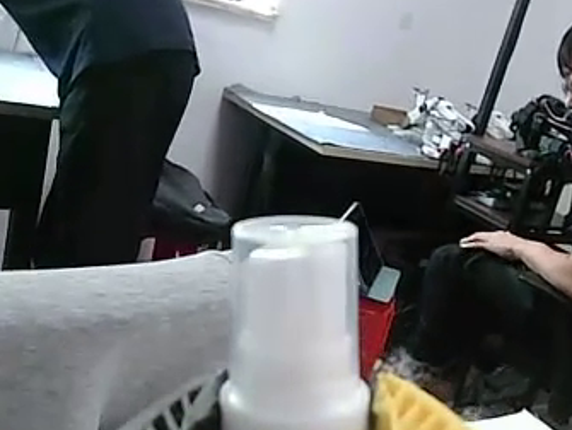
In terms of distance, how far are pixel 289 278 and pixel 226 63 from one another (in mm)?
2692

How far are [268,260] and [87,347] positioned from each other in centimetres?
36.1

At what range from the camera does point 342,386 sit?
4.59 inches

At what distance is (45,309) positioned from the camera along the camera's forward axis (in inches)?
16.63

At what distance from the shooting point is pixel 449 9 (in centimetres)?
299.0

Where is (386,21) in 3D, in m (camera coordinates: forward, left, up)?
(2.921, -0.382, 0.733)

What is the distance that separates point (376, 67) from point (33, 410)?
2.64 metres

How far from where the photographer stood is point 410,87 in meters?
3.04

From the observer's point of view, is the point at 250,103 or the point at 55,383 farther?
the point at 250,103

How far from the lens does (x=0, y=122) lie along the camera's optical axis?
1.57 metres

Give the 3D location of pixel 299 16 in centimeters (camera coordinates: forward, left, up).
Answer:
(278.7, -5.0, 71.5)

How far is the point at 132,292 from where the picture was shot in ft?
1.47

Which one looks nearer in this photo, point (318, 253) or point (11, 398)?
point (318, 253)

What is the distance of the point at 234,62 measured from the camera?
275.3 centimetres

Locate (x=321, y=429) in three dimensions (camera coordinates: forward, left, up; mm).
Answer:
(114, -5, -32)

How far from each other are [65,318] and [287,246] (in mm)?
343

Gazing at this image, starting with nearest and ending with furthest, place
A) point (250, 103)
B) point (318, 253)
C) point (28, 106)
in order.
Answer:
point (318, 253) → point (28, 106) → point (250, 103)

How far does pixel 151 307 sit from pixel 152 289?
1.1 cm

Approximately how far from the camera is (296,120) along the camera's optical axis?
248.5 centimetres

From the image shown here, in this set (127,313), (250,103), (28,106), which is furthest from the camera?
(250,103)

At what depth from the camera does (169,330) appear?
1.522ft

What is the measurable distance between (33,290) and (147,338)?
76 mm

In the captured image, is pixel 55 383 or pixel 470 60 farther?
pixel 470 60
